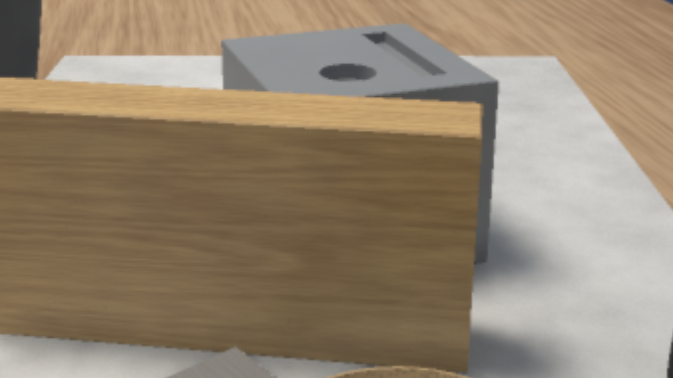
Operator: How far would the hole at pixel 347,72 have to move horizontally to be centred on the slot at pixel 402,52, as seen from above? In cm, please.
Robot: 3.6 cm
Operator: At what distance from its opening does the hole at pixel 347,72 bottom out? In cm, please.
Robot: 0.6 cm
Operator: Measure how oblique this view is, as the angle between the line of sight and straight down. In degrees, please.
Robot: 65°
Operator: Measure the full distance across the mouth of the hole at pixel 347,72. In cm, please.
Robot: 2.3 cm
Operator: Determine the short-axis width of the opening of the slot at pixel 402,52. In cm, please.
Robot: 1.1 cm
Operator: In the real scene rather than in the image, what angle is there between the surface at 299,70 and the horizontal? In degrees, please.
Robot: 0°
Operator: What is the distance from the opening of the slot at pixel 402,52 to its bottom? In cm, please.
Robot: 0.5 cm
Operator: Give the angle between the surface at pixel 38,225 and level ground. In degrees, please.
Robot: 90°
